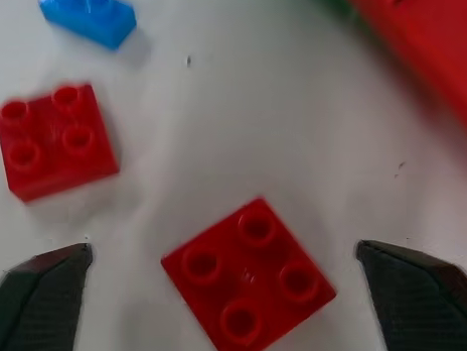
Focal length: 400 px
the red block at pixel column 248, row 280 how wide Answer: 3.4 cm
Is the small flat blue block at pixel column 89, row 12 or the red block at pixel column 248, row 280 the nearer one? Answer: the red block
